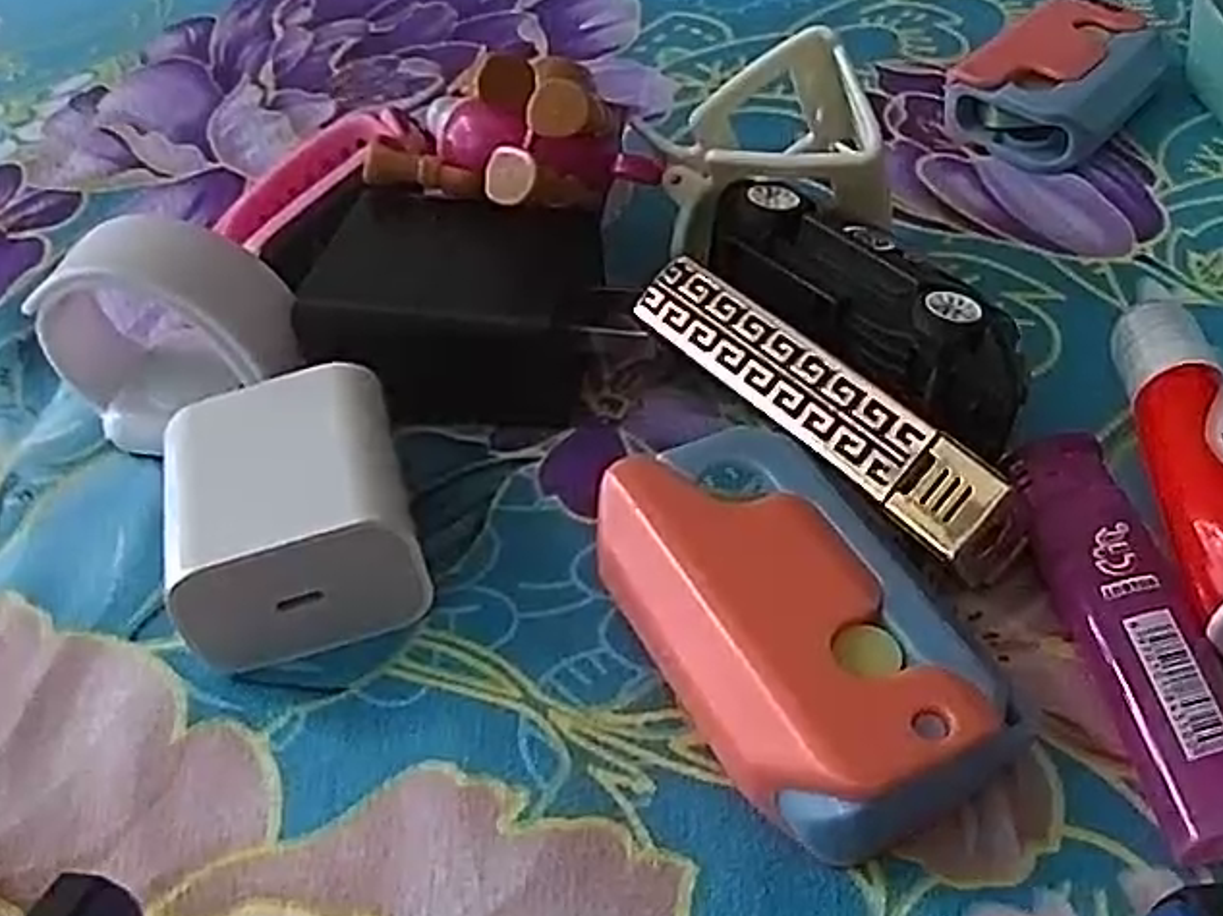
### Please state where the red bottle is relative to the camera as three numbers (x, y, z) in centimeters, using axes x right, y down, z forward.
(9.4, -1.0, 17.3)

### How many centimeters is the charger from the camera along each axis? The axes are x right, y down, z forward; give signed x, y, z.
(-5.4, -0.5, 18.3)

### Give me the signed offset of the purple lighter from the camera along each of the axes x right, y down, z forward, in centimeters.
(7.8, 1.6, 16.7)

